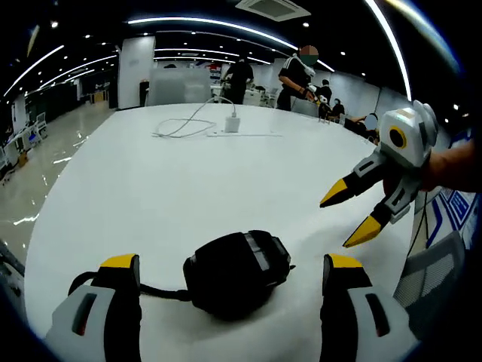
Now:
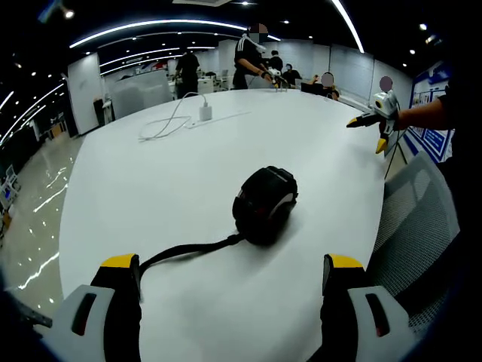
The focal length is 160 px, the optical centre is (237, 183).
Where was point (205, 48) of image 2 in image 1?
[261, 62]
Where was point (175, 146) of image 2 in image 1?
[183, 152]
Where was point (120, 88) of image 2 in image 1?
[161, 76]
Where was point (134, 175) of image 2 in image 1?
[127, 170]
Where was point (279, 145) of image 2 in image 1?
[300, 185]
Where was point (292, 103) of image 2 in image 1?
[330, 138]
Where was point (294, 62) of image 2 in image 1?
[343, 96]
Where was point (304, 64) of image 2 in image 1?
[352, 101]
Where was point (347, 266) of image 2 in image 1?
on the gripper
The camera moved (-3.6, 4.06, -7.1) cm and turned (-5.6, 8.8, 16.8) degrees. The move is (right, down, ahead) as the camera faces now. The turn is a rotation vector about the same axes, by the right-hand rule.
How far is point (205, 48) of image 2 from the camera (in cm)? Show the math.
In image 1: (261, 62)
Lens distortion: too large to triangulate
Depth by eye ≈ 473.3 cm
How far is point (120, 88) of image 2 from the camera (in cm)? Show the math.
In image 1: (161, 76)
Lens distortion: too large to triangulate
Depth by eye ≈ 71.5 cm
